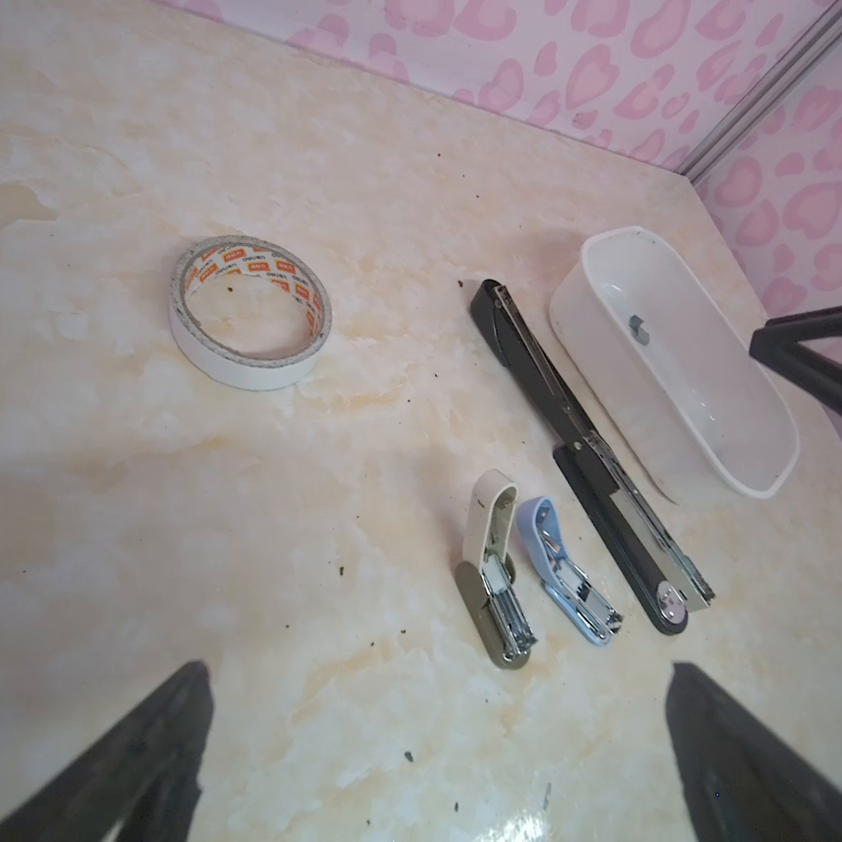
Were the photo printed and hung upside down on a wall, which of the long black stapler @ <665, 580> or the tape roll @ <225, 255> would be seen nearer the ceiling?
the long black stapler
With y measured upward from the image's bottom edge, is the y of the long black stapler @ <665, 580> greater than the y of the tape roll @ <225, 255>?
no
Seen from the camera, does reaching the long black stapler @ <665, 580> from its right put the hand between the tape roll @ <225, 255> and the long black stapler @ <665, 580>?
no
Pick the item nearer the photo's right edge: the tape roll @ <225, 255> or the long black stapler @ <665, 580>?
the long black stapler
